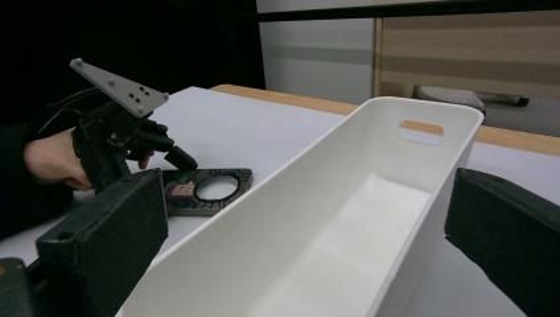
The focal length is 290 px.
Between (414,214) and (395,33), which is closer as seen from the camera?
(414,214)

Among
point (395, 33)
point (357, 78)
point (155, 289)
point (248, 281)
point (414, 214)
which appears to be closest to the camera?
point (155, 289)

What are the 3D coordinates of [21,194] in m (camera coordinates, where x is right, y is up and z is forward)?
(-0.270, -0.038, 0.299)

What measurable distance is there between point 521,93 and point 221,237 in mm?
1404

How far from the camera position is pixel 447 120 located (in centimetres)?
25.8

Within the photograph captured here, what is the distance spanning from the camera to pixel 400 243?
0.25 meters

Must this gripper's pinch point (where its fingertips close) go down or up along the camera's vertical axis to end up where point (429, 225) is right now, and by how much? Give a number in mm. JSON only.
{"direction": "down", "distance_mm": 32}

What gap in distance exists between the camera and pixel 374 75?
4.780ft

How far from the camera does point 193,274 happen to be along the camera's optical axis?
6.23 inches

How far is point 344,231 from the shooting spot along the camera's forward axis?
10.36 inches

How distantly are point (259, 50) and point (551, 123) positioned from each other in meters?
1.56

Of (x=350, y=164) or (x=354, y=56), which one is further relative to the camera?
(x=354, y=56)

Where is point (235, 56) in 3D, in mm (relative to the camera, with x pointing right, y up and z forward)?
(-223, 523, 1469)

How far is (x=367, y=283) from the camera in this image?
21.7 centimetres

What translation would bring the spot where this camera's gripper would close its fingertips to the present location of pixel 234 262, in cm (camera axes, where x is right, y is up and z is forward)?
(-3.7, -6.0, 7.0)

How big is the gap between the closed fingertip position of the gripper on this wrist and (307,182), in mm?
116

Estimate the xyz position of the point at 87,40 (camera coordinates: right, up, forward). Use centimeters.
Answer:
(-61.9, 38.1, 92.1)

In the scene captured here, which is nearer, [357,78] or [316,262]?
[316,262]

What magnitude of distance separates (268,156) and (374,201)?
16.1cm

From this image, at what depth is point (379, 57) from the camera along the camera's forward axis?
1.40 m

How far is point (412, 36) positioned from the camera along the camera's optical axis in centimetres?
126.5

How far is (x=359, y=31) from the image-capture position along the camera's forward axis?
139.6 centimetres

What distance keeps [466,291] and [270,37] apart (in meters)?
1.73

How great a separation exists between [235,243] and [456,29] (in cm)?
135.5

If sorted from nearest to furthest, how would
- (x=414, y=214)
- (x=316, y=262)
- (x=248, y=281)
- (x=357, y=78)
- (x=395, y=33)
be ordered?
(x=248, y=281) → (x=316, y=262) → (x=414, y=214) → (x=395, y=33) → (x=357, y=78)

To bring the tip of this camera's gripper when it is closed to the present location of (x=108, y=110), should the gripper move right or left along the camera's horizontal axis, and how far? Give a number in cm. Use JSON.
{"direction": "left", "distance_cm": 17.2}

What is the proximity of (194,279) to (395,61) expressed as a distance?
4.748 feet
